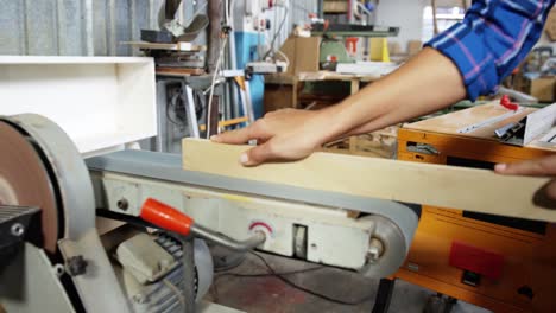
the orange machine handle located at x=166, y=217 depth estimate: 1.019 meters
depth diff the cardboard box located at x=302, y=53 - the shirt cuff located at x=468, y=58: 2.863 meters
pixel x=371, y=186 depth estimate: 1.174 meters
